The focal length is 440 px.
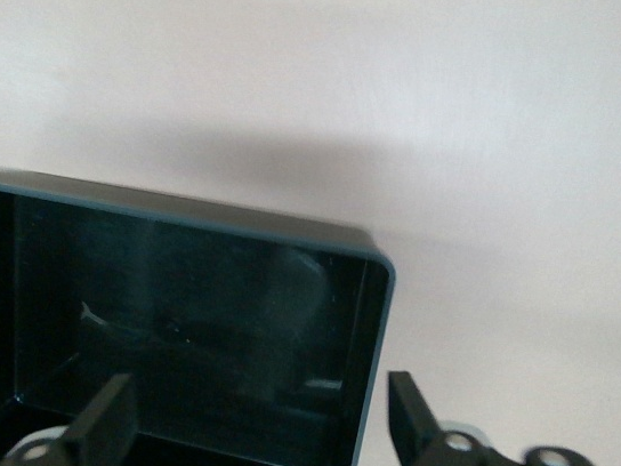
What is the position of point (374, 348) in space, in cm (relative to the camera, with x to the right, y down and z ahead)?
(3.4, 6.1, 23.5)

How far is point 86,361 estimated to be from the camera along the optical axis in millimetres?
398

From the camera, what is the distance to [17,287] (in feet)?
1.28

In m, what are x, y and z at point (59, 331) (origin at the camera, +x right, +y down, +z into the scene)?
(-0.229, 0.090, 0.395)

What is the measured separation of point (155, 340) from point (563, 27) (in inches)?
15.58

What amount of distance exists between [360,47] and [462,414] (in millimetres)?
301

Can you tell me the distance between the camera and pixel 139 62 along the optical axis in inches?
13.36

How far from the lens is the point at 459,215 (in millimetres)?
337

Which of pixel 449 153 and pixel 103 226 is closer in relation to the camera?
pixel 449 153

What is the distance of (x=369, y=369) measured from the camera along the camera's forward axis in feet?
0.80

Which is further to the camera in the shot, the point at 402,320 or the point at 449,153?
the point at 402,320

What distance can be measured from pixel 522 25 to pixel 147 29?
0.901 feet

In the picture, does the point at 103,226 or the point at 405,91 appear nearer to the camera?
the point at 405,91

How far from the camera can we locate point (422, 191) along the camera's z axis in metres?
0.34

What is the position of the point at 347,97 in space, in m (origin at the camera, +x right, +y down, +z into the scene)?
(0.027, -0.101, 0.327)

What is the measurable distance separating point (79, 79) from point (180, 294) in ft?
0.64

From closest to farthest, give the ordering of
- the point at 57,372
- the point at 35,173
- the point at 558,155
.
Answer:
the point at 558,155
the point at 35,173
the point at 57,372

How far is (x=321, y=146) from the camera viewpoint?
0.34 m

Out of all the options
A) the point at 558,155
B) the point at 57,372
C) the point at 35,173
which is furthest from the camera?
the point at 57,372

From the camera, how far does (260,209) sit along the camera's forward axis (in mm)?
354

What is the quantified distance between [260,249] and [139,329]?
0.441ft

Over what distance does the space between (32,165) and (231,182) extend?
0.586 feet

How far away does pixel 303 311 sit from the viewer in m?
0.36
